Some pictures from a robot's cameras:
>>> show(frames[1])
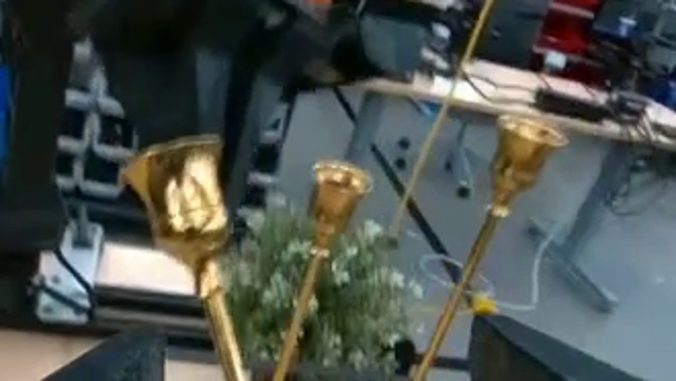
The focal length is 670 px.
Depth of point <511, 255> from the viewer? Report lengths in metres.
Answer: 3.23 m
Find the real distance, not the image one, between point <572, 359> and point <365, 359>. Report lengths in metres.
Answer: 0.49 m
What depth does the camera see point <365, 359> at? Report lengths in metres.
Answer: 0.56 m
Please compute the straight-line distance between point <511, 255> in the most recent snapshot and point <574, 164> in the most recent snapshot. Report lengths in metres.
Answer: 1.32 m
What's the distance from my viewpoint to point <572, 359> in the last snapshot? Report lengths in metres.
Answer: 0.09 m
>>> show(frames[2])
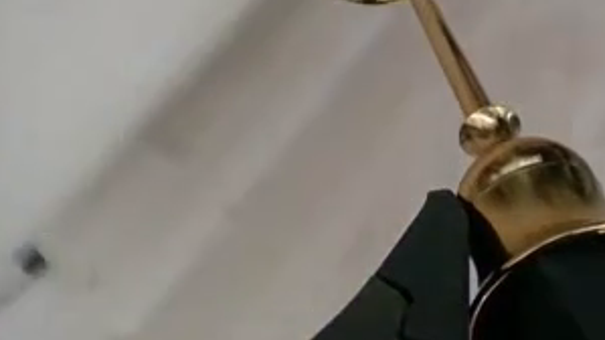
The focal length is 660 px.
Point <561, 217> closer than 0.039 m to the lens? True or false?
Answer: false
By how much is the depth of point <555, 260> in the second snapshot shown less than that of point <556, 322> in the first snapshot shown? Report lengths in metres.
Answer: 2.69 m
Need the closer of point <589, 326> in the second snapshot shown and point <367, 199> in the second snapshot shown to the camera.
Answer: point <589, 326> in the second snapshot shown
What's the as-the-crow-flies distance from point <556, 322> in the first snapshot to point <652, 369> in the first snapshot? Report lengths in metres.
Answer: 0.37 m
